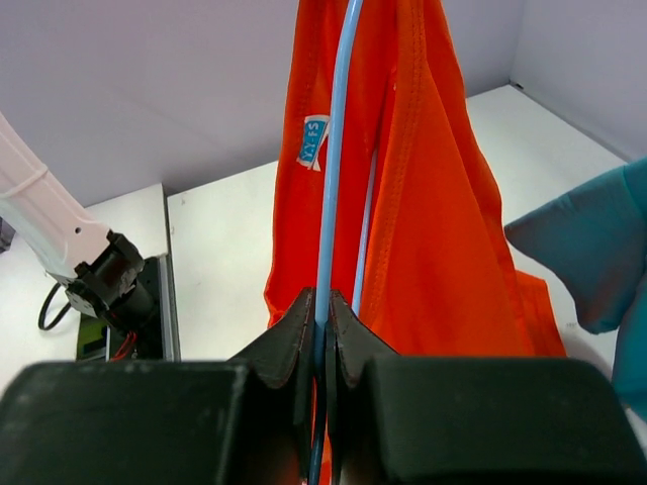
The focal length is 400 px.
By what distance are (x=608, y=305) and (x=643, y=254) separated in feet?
0.24

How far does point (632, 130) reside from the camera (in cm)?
60.3

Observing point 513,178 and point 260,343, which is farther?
point 513,178

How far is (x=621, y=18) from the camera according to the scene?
0.56 meters

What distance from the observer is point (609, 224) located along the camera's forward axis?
0.31m

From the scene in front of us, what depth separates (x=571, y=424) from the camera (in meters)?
0.03

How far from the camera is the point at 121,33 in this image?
1.831 ft

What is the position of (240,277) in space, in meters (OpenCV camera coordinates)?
(-0.113, 0.052, 0.566)

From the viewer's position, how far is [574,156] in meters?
0.63

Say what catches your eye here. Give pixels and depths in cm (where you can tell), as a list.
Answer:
- t-shirt [434,232]: 21.0 cm
- white label [313,141]: 18.8 cm
- pale blue hanger [329,183]

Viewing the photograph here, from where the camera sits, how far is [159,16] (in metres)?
0.56

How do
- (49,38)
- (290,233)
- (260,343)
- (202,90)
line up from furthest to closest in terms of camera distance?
(202,90) → (49,38) → (290,233) → (260,343)

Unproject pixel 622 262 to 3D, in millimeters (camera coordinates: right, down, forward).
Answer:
(247, 17, 322)

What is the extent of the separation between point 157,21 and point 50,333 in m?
0.47

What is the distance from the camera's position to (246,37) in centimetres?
61.4

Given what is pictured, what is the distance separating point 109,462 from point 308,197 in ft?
0.56

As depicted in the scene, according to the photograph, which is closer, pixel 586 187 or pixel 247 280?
pixel 586 187

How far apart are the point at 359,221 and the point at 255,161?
60.5cm
